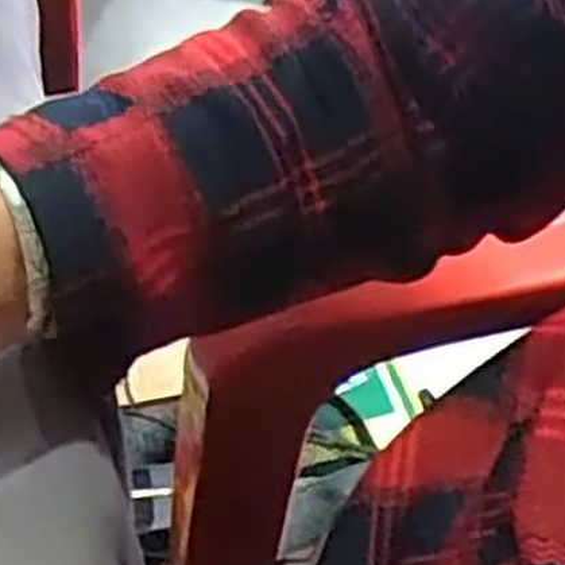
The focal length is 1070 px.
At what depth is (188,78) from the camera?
28.7 centimetres

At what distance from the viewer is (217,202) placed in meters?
0.285

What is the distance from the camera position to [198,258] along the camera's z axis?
28.6cm

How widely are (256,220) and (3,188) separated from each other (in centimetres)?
7.1

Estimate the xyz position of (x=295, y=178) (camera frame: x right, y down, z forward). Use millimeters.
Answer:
(3, -28, 295)

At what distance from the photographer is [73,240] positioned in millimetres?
261

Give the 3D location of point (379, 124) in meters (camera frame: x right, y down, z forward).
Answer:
(0.027, -0.044, 0.305)

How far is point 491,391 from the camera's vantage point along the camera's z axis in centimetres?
38.2

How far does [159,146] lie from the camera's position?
277 mm

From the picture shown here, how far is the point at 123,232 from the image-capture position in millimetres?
268

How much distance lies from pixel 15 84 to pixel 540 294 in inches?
8.74

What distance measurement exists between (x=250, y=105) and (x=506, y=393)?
149 millimetres

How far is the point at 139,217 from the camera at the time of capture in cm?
27.6

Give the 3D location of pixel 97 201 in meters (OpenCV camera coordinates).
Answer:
(-0.047, -0.021, 0.268)

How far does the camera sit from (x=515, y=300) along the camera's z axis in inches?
15.74
